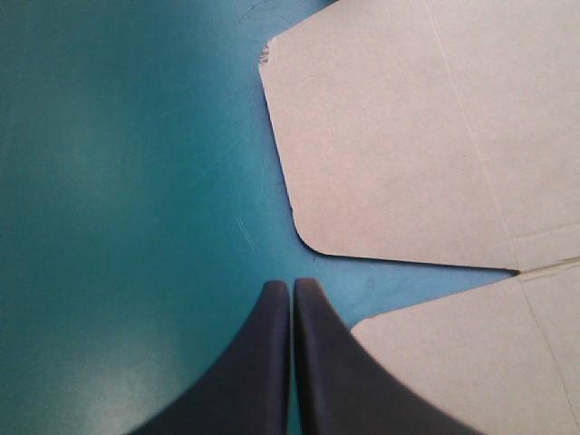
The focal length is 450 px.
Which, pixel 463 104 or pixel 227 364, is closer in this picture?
pixel 227 364

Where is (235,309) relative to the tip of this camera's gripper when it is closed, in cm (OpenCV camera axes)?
(-2.6, 2.3, 9.5)

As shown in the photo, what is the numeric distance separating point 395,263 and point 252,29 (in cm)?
15.6

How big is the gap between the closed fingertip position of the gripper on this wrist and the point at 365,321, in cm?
9.9

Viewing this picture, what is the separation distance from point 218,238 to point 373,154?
3.57 inches

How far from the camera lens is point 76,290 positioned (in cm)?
22.3

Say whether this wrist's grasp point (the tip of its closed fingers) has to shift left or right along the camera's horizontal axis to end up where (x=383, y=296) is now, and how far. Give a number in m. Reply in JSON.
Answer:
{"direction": "right", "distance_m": 0.044}

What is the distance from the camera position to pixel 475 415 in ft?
0.64

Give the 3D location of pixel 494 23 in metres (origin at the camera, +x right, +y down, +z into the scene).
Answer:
(0.115, -0.096, 0.252)

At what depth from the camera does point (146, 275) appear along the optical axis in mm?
223

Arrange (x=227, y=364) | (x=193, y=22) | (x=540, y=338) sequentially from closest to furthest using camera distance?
1. (x=227, y=364)
2. (x=540, y=338)
3. (x=193, y=22)

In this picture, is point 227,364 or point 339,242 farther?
point 339,242

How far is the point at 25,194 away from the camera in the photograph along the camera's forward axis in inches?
9.47

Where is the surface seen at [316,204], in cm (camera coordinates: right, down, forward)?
(1.5, 0.5, 22.7)

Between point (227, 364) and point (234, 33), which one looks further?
point (234, 33)

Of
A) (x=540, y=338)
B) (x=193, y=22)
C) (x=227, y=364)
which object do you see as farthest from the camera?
(x=193, y=22)

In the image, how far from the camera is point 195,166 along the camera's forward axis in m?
0.24

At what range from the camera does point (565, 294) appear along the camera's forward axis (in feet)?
0.68

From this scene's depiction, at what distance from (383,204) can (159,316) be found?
123mm

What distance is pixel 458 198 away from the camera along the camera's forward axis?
8.78 inches

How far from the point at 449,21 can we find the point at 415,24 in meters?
0.02

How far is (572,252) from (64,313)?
243mm

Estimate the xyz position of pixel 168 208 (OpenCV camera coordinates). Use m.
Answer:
(-0.061, 0.007, 0.233)

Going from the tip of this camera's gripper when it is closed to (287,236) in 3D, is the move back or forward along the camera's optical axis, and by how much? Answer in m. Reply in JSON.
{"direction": "forward", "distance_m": 0.104}

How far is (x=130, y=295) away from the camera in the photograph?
0.22 m

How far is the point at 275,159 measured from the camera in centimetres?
23.7
